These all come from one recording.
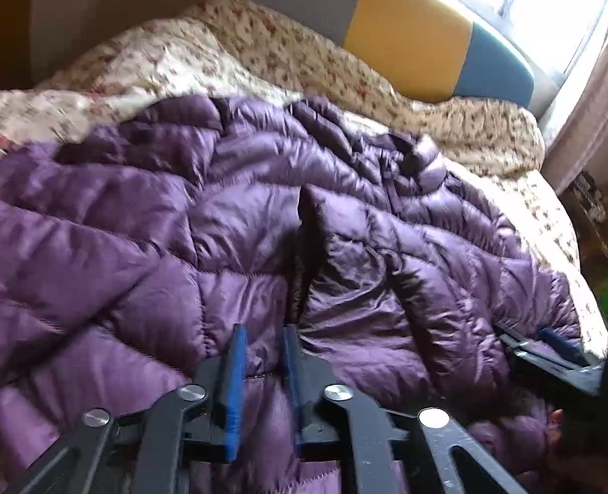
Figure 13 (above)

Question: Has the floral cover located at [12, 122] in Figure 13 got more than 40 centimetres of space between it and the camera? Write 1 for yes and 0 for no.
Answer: 0

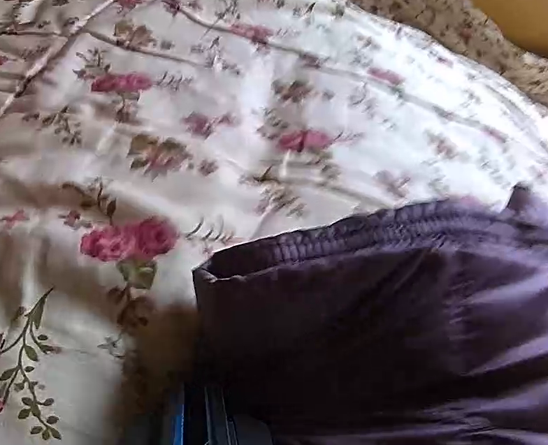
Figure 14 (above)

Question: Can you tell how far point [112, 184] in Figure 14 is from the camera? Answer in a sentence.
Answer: Measured from the camera, point [112, 184] in Figure 14 is 15.5 centimetres away.

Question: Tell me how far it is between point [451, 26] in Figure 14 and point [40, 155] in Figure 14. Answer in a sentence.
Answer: In the real scene, point [451, 26] in Figure 14 and point [40, 155] in Figure 14 are separated by 91.3 centimetres, point to point.

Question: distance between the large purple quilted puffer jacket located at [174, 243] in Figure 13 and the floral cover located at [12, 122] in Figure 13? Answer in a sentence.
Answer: As the crow flies, the large purple quilted puffer jacket located at [174, 243] in Figure 13 to the floral cover located at [12, 122] in Figure 13 is 23.0 centimetres.

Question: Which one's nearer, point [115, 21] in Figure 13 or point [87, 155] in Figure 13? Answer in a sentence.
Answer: Checking point [115, 21] in Figure 13 against point [87, 155] in Figure 13, the one with less depth is point [87, 155] in Figure 13.

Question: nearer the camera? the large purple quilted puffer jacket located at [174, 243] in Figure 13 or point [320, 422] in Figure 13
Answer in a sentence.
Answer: The large purple quilted puffer jacket located at [174, 243] in Figure 13 and point [320, 422] in Figure 13 differ in depth, and the closer of them is point [320, 422] in Figure 13.

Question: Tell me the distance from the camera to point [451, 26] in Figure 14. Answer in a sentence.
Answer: The depth at point [451, 26] in Figure 14 is 81.6 centimetres.

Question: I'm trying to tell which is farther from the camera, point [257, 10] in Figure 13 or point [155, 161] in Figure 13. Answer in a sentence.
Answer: For point [257, 10] in Figure 13 versus point [155, 161] in Figure 13, the deeper object is point [257, 10] in Figure 13.

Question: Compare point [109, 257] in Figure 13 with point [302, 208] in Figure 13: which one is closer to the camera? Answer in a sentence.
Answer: Between point [109, 257] in Figure 13 and point [302, 208] in Figure 13, the one more in the foreground is point [109, 257] in Figure 13.

